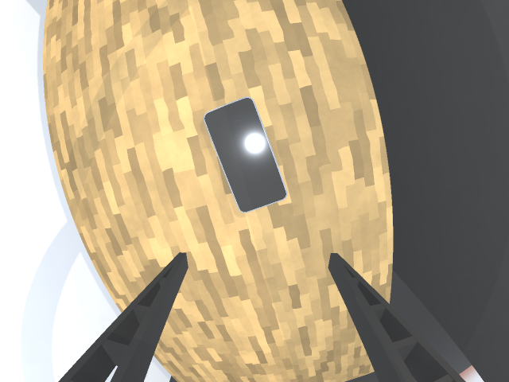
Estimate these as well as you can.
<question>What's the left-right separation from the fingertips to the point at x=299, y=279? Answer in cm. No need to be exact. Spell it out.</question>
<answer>right eight centimetres</answer>
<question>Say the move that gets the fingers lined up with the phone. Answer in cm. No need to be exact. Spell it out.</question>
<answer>left one centimetre / up three centimetres</answer>
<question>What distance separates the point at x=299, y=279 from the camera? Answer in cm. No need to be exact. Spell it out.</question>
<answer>thirty-seven centimetres</answer>
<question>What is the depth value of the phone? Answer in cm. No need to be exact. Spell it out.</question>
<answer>thirty-one centimetres</answer>
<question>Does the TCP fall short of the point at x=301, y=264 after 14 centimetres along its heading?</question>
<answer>yes</answer>
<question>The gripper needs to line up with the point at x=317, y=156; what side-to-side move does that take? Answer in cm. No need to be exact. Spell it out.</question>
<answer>right nine centimetres</answer>
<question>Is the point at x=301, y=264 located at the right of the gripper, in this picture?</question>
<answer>yes</answer>
